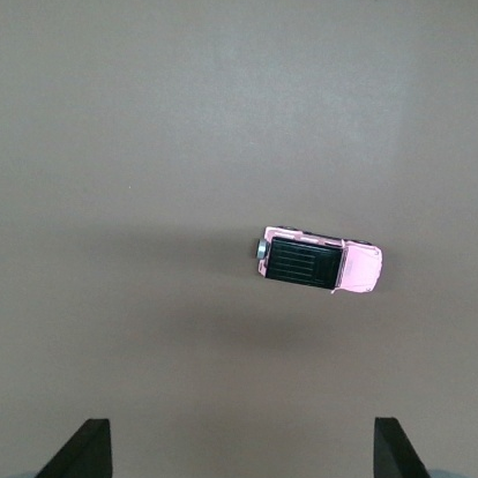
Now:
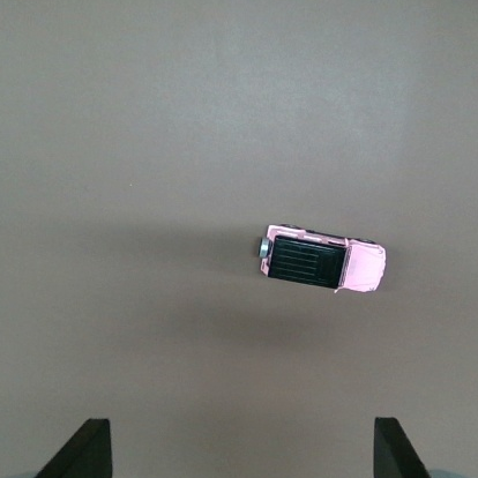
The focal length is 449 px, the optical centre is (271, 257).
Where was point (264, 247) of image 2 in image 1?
[262, 248]
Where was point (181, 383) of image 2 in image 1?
[180, 384]
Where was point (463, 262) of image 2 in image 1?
[459, 263]
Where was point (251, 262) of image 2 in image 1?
[248, 263]
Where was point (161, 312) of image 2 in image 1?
[159, 313]
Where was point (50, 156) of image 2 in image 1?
[50, 159]
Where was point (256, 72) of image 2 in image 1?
[254, 76]
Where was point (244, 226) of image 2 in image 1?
[241, 228]
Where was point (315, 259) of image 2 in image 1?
[312, 260]
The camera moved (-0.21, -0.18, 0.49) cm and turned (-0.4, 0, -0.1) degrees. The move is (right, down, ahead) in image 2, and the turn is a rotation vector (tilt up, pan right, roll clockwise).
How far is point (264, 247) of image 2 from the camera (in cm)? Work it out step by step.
Same point in image 1: (262, 248)
Lens distortion: small
Without the rotation = (262, 248) rotated by (0.4, 0, 0.1) degrees = (262, 245)
Parallax in x = 262 - 264 = -2 px, too small to triangulate
Depth by eye ≈ 43.6 cm
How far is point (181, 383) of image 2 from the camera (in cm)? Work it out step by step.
Same point in image 1: (180, 384)
Lens distortion: small
Without the rotation = (180, 384) rotated by (0.4, 0, 0.1) degrees = (180, 380)
Parallax in y = 380 - 383 = -3 px, too small to triangulate
Depth by eye ≈ 50.4 cm
